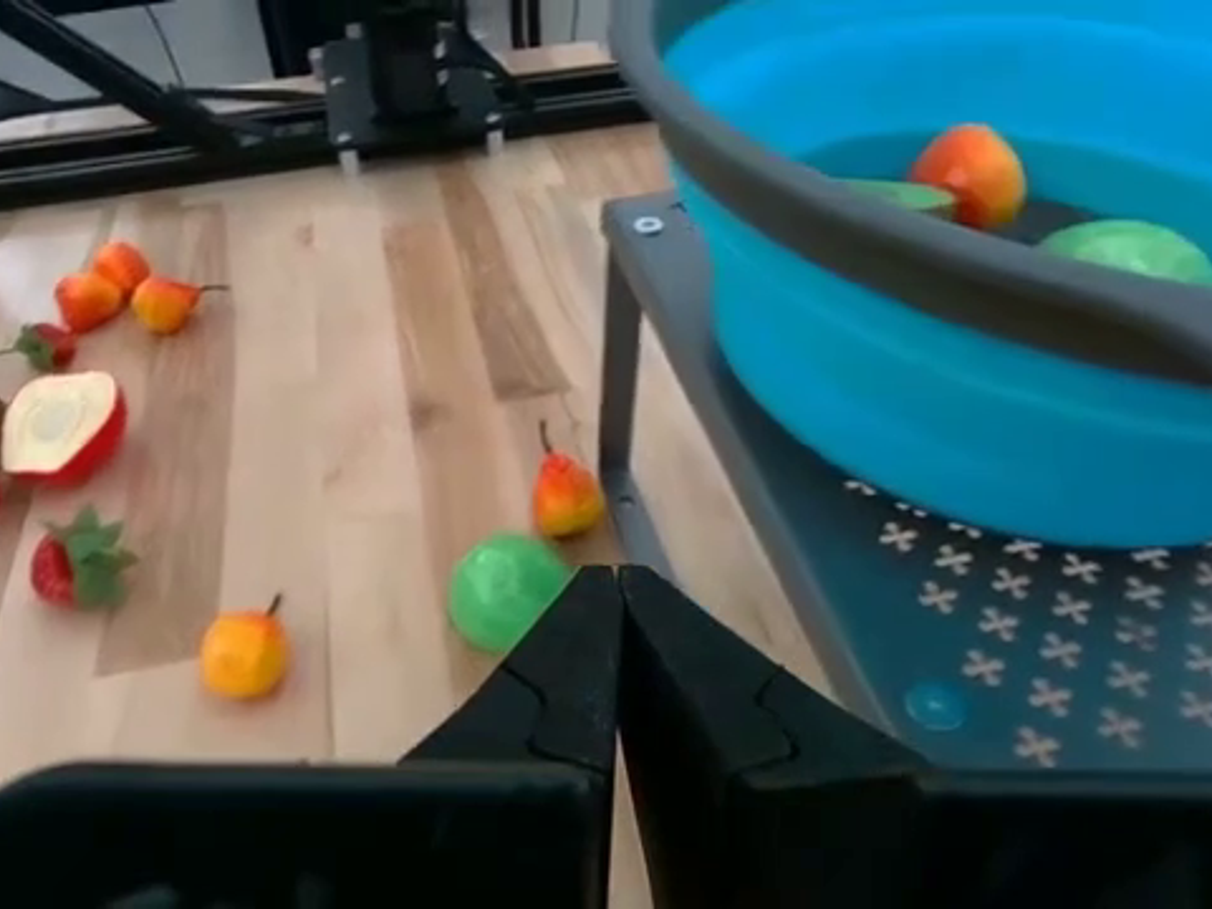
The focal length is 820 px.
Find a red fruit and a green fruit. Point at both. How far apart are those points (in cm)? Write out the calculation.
Red fruit: pixel (79, 559), depth ≈ 31.6 cm
Green fruit: pixel (513, 576), depth ≈ 31.3 cm
Difference in the image plane ≈ 16.9 cm
Depth difference = 31.6 - 31.3 = 0.3 cm
Total distance = sqrt(difference in the image plane^2 + depth difference^2) = sqrt(16.9^2 + 0.3^2) = 16.9 cm
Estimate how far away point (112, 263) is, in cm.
47.5
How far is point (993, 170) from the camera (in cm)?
22.4
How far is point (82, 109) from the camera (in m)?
0.666
